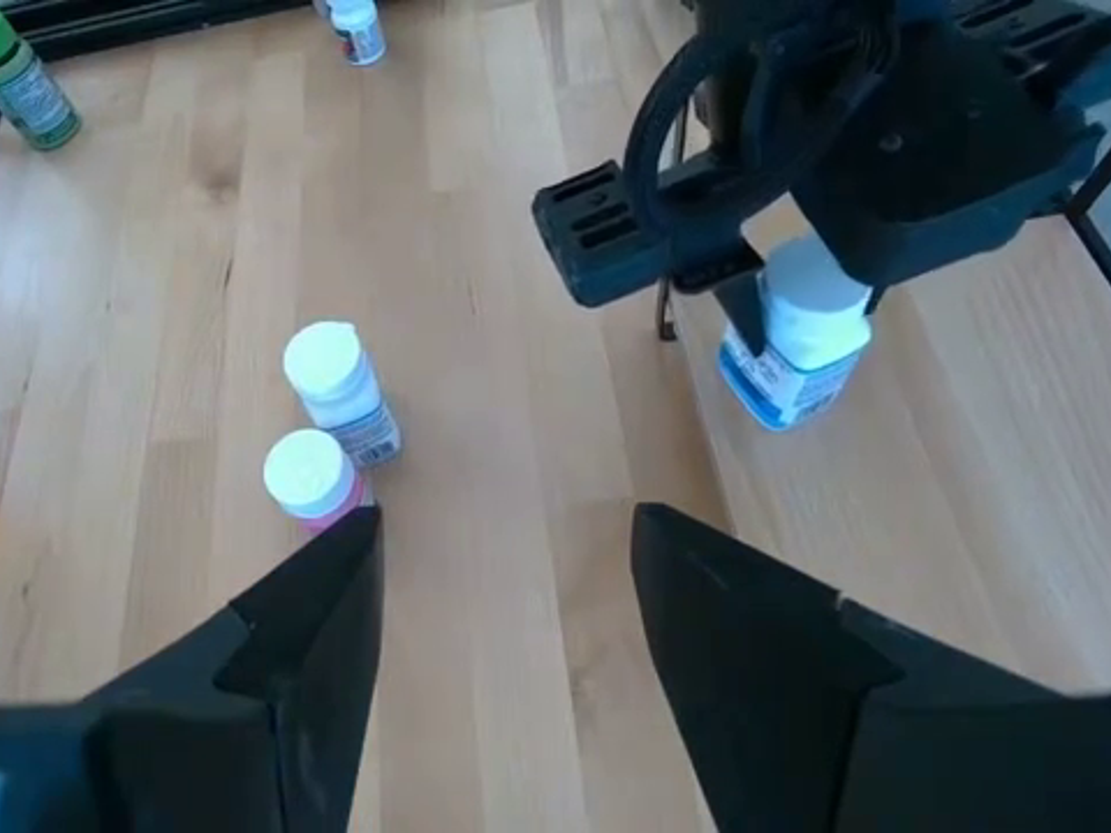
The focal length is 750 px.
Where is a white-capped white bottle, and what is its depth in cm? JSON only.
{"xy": [339, 392], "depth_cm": 35.7}
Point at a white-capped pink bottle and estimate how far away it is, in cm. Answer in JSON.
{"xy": [308, 477], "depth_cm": 33.9}
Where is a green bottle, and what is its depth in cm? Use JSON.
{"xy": [15, 77], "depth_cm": 56.6}
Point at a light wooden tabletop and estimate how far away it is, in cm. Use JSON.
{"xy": [475, 304], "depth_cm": 46.1}
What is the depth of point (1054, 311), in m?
0.35
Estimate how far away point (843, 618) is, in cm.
7.0
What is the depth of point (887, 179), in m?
0.19
